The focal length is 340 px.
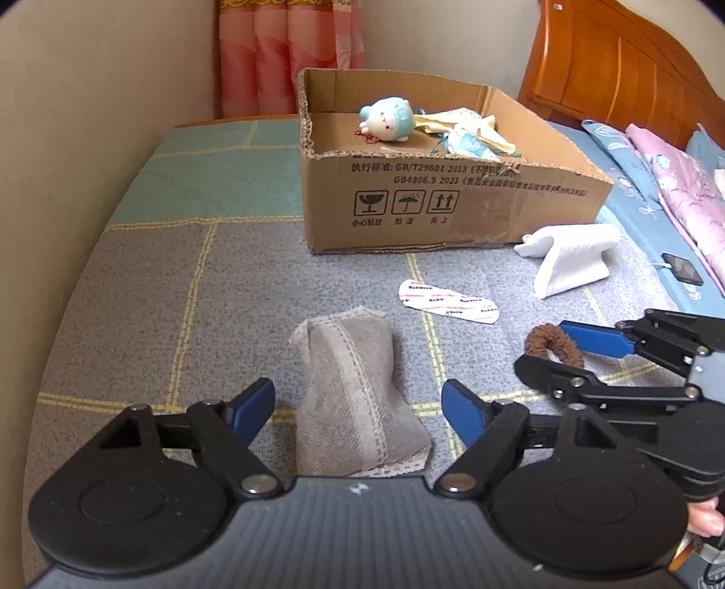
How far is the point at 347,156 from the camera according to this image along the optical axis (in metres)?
0.166

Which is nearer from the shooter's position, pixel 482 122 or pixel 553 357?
pixel 553 357

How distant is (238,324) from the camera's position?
18.6cm

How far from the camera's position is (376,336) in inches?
6.42

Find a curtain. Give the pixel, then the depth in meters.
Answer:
[290,54], 0.533 meters

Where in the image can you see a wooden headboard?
(625, 72)

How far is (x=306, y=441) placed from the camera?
5.43 inches

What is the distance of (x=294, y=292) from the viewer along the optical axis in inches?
7.98

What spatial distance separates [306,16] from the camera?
47.4cm

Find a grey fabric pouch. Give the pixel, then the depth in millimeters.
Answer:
(358, 398), 140 millimeters

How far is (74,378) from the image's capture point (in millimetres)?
147

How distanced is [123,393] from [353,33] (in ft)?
2.741

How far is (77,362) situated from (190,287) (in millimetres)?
94

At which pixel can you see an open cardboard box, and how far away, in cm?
[435,208], 20.7 cm

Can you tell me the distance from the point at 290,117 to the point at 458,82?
0.713ft

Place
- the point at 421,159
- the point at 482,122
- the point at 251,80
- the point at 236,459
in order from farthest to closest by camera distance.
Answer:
the point at 251,80
the point at 482,122
the point at 421,159
the point at 236,459

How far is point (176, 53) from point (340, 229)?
0.426 m

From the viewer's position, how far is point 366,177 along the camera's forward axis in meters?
0.179

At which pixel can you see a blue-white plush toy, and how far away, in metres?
(389, 120), 0.283 metres

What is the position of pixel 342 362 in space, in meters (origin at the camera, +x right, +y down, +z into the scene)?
(-0.008, 0.026, 0.150)

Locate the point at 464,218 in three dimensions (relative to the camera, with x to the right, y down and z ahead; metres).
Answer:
(0.072, -0.059, 0.218)
